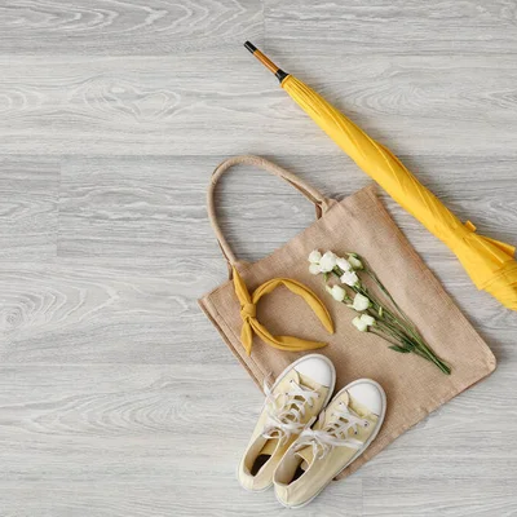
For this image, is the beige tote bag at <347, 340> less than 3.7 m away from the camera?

yes

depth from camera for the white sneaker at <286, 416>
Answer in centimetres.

189.0 cm

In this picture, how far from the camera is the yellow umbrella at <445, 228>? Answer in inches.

72.9 in

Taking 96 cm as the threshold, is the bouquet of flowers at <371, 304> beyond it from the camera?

yes

